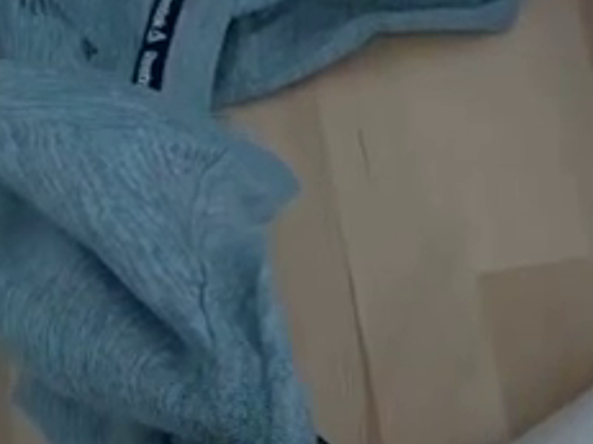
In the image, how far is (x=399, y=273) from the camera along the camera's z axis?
1.035 ft

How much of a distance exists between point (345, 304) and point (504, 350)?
0.196 ft

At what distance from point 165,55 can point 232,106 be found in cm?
3.6

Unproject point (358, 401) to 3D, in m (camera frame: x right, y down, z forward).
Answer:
(0.022, 0.065, 0.300)

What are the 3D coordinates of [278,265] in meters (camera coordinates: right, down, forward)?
(-0.007, 0.017, 0.312)

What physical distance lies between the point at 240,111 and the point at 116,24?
0.186 feet

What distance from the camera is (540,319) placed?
0.315 metres

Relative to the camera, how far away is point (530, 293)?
318 millimetres

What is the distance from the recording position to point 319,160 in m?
0.327

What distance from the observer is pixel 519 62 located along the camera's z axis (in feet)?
1.135

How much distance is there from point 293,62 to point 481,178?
0.084m

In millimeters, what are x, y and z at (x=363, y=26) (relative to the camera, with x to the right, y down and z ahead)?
(25, -74, 337)

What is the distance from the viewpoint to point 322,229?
31.8 centimetres

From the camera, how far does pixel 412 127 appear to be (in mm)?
334

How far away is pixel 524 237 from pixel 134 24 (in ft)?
0.542

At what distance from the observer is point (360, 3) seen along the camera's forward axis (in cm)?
33.9

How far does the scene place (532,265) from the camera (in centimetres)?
32.1

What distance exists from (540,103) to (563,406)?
0.117 metres
